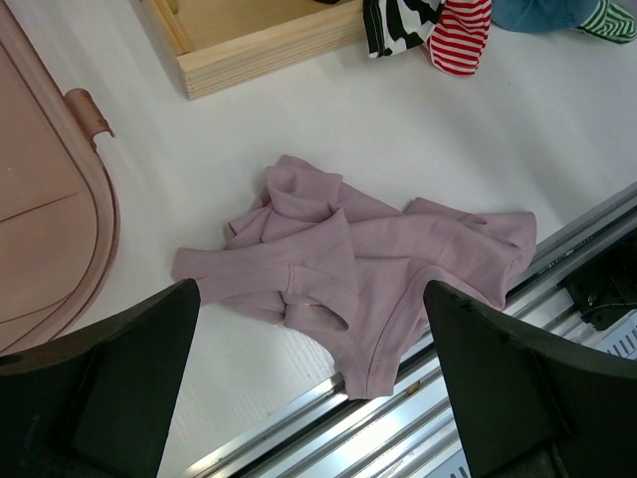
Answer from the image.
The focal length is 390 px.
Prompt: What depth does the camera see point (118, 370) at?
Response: 3.6in.

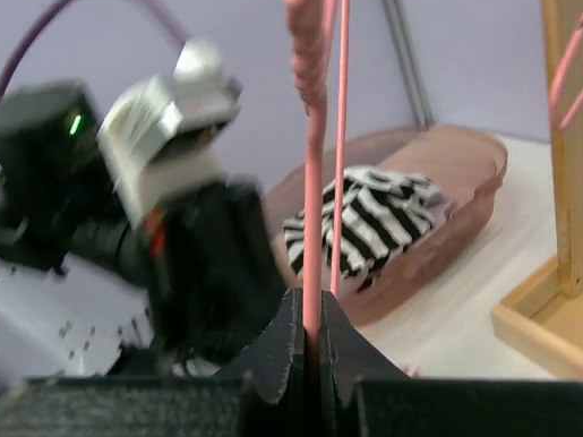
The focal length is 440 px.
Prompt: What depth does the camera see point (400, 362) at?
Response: 21.4in.

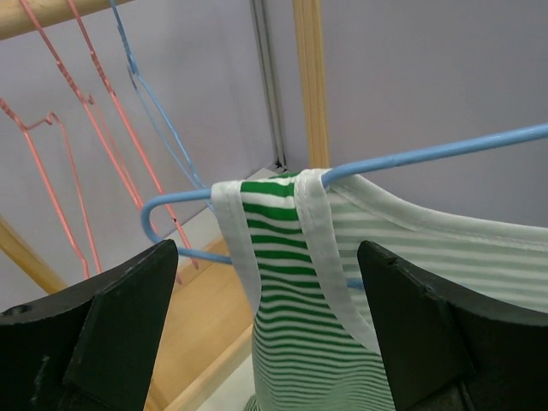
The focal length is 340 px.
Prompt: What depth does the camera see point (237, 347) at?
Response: 22.5in.

